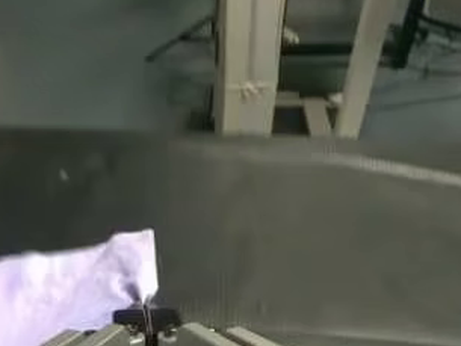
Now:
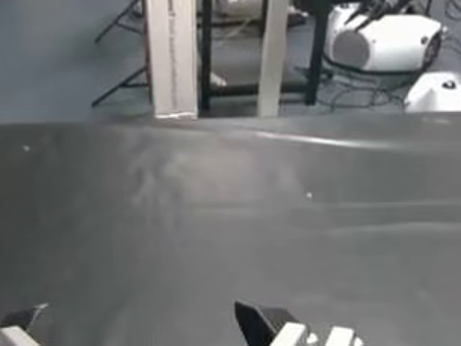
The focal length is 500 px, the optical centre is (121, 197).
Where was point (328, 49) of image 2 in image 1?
[426, 2]
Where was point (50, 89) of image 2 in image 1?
[101, 39]
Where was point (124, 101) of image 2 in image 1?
[184, 57]
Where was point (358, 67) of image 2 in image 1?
[460, 24]
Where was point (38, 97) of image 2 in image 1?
[87, 47]
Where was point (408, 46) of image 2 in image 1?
out of view
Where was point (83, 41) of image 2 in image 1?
out of view
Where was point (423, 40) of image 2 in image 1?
out of view
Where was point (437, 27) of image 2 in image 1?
out of view
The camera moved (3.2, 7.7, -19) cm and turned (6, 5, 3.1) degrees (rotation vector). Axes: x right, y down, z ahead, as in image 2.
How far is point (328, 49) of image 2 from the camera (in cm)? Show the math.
Same point in image 1: (426, 2)
Lens distortion: small
Without the rotation = (426, 2) rotated by (-6, -5, -3.1) degrees = (351, 54)
Shift in x = 351 − 328 = 23 px
Pixels from centre = 351 − 121 = 230 px
Depth = (focal length × move right − pixels from centre × move ahead) ÷ shift = (500 × 3.2 − 230 × (-19)) ÷ 23 = (1600 − (-4370)) ÷ 23 = 5970 ÷ 23 = 259.6 cm
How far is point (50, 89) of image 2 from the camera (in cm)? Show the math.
Same point in image 1: (101, 39)
Lens distortion: small
Without the rotation = (101, 39) rotated by (-6, -5, -3.1) degrees = (51, 96)
Shift in y = 96 − 89 = 7 px, too small to triangulate
Depth ≈ 269.6 cm
